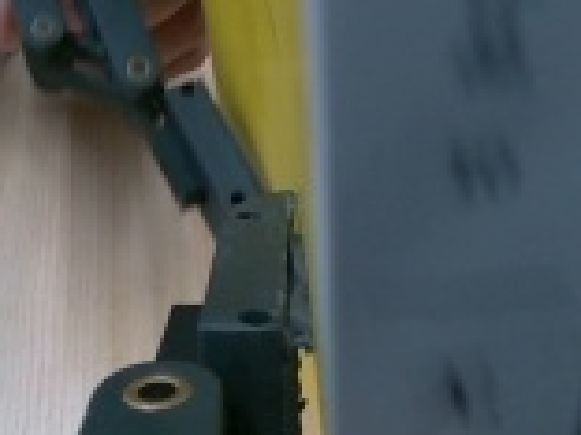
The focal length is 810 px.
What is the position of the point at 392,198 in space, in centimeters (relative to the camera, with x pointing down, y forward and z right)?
(-0.1, 6.1, 0.8)

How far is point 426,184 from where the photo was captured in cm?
6.1

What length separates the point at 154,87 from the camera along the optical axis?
0.176 meters

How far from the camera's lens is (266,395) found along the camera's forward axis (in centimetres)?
7.7

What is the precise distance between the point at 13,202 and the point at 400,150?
232 mm

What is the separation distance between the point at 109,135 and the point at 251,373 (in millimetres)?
234

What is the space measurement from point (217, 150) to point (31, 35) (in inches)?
1.85

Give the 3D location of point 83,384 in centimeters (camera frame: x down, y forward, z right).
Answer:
(4.3, 21.0, -5.3)

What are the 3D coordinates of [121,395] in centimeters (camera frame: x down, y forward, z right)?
(1.6, 7.2, -1.5)

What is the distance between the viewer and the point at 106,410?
0.070 metres

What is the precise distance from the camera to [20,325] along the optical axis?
0.226 metres

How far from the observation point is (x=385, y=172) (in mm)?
60

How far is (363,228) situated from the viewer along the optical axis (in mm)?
63

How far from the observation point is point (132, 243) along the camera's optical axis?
25.2 cm

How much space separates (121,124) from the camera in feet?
0.996
